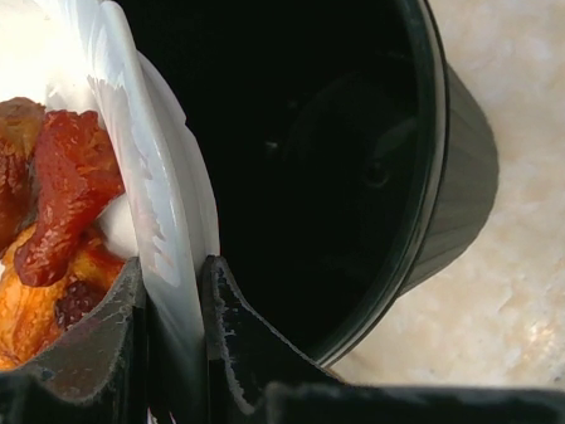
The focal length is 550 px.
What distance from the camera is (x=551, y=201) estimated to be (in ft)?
1.36

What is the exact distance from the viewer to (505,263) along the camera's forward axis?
430 mm

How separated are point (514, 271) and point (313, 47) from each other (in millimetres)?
220

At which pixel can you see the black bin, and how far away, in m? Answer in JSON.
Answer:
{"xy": [315, 116], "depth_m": 0.498}

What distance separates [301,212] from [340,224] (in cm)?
3.7

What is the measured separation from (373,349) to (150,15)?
0.32 metres

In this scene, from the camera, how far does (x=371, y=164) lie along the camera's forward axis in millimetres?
474

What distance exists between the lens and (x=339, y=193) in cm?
48.5

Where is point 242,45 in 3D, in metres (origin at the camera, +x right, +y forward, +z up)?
(-0.030, 0.387, 0.119)

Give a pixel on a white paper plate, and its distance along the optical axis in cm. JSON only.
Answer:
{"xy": [38, 52], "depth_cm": 16.6}

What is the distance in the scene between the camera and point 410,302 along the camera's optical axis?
46.4 cm

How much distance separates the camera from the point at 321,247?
487 mm

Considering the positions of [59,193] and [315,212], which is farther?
[315,212]

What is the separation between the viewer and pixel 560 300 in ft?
1.35

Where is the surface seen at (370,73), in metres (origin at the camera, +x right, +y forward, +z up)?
(0.072, 0.471, 0.117)

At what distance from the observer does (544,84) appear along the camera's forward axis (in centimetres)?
41.8

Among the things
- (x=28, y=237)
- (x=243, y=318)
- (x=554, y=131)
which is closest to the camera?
(x=243, y=318)

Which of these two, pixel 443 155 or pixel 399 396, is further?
pixel 443 155

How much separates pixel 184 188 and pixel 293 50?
1.078 ft
